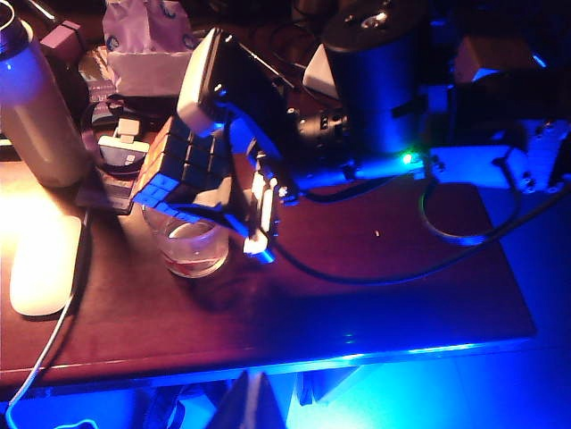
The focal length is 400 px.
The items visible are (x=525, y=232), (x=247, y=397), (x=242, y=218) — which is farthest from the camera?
(x=525, y=232)

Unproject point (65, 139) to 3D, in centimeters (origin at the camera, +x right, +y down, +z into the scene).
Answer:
(-24.5, -8.2, 43.9)

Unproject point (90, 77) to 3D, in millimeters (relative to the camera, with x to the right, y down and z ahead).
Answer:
(-284, -194, 571)

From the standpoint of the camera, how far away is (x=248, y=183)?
1.703 feet

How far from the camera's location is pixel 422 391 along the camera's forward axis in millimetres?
1142

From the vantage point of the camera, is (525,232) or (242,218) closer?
(242,218)

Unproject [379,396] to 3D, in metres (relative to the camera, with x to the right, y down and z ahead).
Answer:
(0.238, 0.497, 1.120)

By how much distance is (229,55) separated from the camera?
25.8 cm

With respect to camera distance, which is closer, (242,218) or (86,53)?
(242,218)

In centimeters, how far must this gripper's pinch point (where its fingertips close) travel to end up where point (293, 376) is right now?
95.1

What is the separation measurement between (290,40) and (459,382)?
102.9 cm

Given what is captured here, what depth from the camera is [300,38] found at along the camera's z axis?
684mm

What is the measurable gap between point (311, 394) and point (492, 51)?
0.865 meters

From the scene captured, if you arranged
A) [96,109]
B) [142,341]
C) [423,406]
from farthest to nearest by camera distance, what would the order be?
[423,406] → [96,109] → [142,341]

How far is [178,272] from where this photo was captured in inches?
17.10

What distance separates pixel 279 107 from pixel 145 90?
11.78 inches

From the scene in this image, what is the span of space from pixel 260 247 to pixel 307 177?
0.209 feet

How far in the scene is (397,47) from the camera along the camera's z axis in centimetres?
21.3

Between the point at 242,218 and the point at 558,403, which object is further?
the point at 558,403

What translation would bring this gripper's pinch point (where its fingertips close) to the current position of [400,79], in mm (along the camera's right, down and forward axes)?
(69, -114, 132)

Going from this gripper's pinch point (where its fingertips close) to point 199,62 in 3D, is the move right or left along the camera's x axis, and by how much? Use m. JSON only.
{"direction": "left", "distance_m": 0.048}

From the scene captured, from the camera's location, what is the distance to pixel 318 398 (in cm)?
101.7

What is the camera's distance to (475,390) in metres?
1.160

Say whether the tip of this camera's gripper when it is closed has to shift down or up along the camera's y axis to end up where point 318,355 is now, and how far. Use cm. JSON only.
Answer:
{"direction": "down", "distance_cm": 10.6}

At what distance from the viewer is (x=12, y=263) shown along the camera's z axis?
1.412 feet

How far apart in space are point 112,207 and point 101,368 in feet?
0.590

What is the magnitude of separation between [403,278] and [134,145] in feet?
1.230
